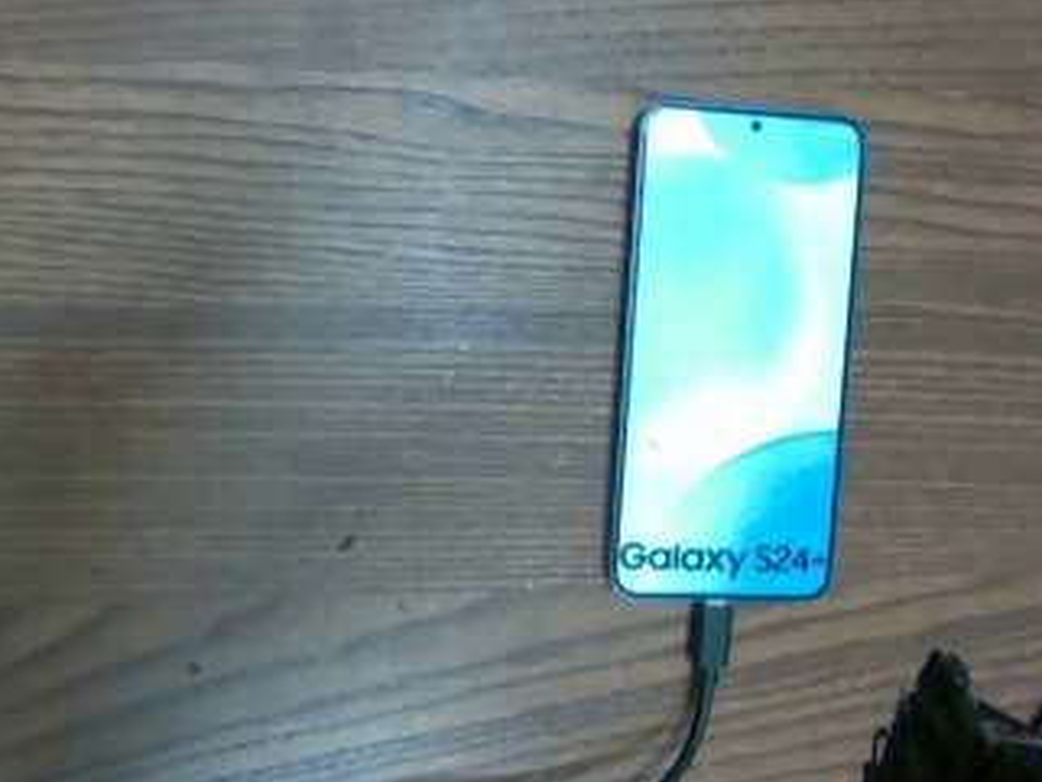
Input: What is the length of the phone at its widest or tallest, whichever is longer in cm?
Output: about 15.7 cm
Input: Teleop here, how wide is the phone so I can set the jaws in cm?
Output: about 7.5 cm
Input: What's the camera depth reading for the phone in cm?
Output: about 33.4 cm
